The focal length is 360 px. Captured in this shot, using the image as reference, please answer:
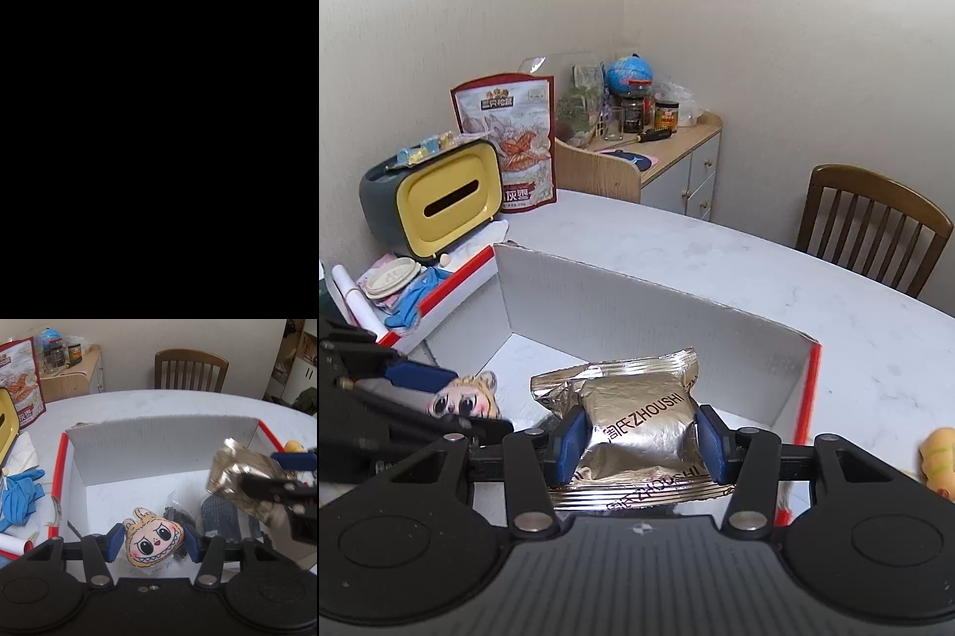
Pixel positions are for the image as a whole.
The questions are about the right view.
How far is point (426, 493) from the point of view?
57 millimetres

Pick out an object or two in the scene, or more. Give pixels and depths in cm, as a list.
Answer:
- crinkled silver snack packet [639,416]: 14.0 cm

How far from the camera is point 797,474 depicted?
8.4 centimetres

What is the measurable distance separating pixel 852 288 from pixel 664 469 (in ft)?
1.44

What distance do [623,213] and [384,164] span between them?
0.39 m

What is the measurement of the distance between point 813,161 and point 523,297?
98.2 cm

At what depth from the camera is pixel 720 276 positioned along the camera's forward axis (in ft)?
1.48

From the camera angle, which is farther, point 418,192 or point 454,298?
point 418,192

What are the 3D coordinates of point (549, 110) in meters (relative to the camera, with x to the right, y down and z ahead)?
(-0.131, -0.310, 0.477)

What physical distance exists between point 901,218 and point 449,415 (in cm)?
111.8

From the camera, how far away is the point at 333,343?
139mm

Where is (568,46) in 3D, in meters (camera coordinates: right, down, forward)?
(-0.175, -0.689, 0.728)

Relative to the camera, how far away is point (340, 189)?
400 millimetres

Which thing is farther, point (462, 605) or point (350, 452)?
point (350, 452)

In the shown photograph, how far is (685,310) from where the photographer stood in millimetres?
259

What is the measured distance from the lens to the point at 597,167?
1.957ft

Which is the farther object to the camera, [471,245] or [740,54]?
[740,54]

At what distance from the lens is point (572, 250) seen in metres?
0.49
